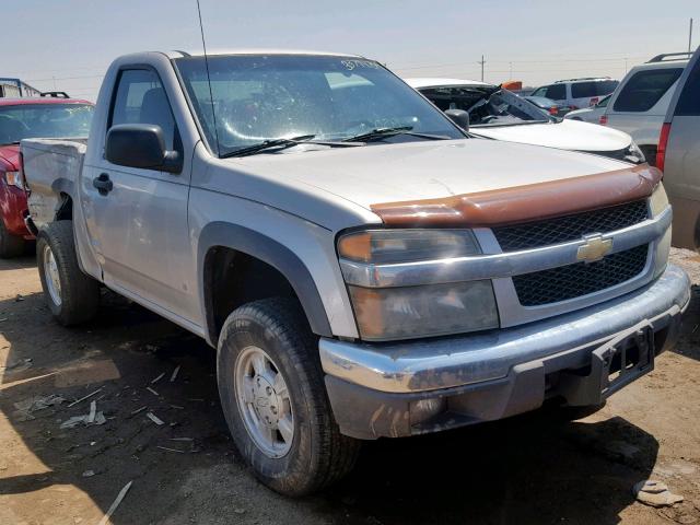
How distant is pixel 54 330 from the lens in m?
5.49

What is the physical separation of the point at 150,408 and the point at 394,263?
2217 mm

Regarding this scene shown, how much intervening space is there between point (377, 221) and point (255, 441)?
1280 millimetres

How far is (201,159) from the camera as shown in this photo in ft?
10.7

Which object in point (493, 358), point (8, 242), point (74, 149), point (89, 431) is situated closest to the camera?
point (493, 358)

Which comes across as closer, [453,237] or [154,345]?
[453,237]

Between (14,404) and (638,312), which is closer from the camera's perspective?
(638,312)

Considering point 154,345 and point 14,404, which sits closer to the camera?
point 14,404

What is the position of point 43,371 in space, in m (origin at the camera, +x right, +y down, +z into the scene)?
(-2.06, 0.73, 4.65)

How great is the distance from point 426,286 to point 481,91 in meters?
6.10

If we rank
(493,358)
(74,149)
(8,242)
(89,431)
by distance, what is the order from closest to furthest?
(493,358), (89,431), (74,149), (8,242)

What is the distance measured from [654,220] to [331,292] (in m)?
1.52

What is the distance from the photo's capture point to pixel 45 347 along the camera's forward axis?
201 inches

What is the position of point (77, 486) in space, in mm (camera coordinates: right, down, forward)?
(-1252, 1026, 3182)

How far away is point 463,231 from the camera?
2.42 metres

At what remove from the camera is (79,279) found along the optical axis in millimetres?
5180

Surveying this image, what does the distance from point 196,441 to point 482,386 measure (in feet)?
5.84

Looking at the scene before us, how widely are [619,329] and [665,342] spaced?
0.42m

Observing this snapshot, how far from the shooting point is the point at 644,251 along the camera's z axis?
299 centimetres

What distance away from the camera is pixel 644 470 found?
3.05 metres

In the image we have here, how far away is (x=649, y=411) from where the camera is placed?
3625 mm

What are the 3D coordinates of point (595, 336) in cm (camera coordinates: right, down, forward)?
(90, 27, 255)

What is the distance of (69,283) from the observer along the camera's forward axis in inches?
203
